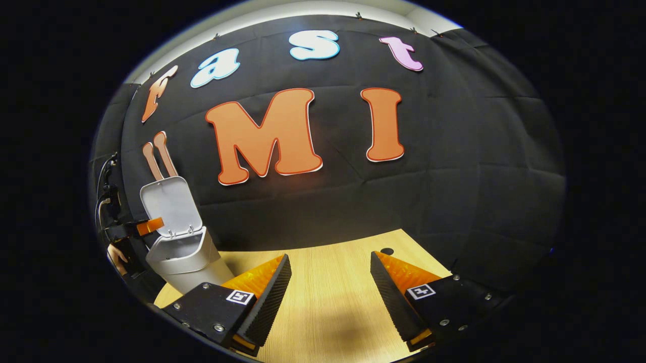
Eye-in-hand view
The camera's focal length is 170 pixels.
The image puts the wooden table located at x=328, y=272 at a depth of 16.3 inches.
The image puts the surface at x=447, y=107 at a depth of 15.4 inches.
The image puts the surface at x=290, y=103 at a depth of 14.4 inches.
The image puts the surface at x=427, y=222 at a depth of 21.8 inches.
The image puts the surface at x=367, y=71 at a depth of 13.9 inches.
